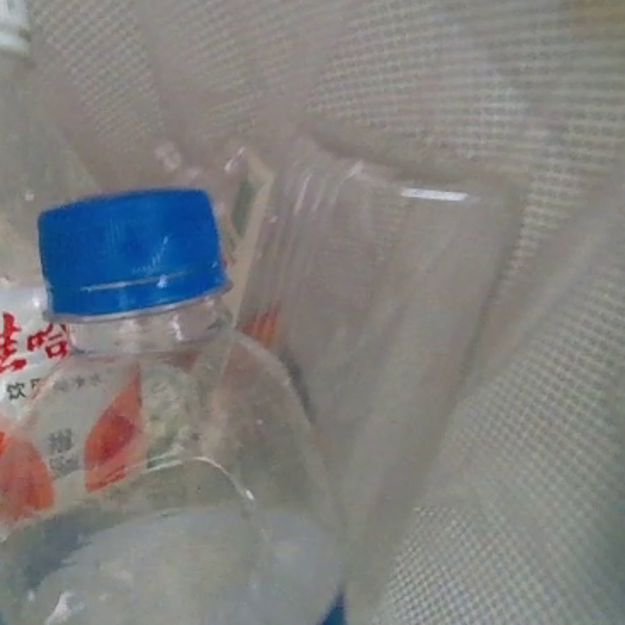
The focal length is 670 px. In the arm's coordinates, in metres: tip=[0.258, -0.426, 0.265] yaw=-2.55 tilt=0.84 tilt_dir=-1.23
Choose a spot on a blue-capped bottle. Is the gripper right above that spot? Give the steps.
Blue-capped bottle: at (148, 428)
Spot straight below the gripper: (272, 504)
Offset right in the picture ≈ -0.021 m
Offset up in the picture ≈ 0.012 m
Picture right, in the arm's axes = (cos(yaw), sin(yaw)) = (cos(-2.55), sin(-2.55)) = (-0.830, -0.558)
Picture up, in the arm's axes = (-sin(yaw), cos(yaw)) = (0.558, -0.830)
Move = offset right × picture right + offset up × picture up = -0.021 × (-0.830, -0.558) + 0.012 × (0.558, -0.830) = (0.024, 0.002) m
Target = tip + move = (0.258, -0.426) + (0.024, 0.002) = (0.282, -0.424) m
Distance to move = √(0.024² + 0.002²) = 0.024 m
Lined up (within 0.02 m)? 0.024 ≥ 0.02, so no
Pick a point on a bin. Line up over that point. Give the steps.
Bin: at (510, 53)
Spot straight below the gripper: (272, 504)
Offset right in the picture ≈ 0.051 m
Offset up in the picture ≈ 0.092 m
Picture right, in the arm's axes = (cos(yaw), sin(yaw)) = (cos(-2.55), sin(-2.55)) = (-0.830, -0.558)
Picture up, in the arm's axes = (-sin(yaw), cos(yaw)) = (0.558, -0.830)
Move = offset right × picture right + offset up × picture up = 0.051 × (-0.830, -0.558) + 0.092 × (0.558, -0.830) = (0.009, -0.105) m
Target = tip + move = (0.258, -0.426) + (0.009, -0.105) = (0.267, -0.531) m
Distance to move = √(0.009² + (-0.105)²) = 0.105 m
Lined up to begin with (within 0.02 m)? 0.105 ≥ 0.02, so no
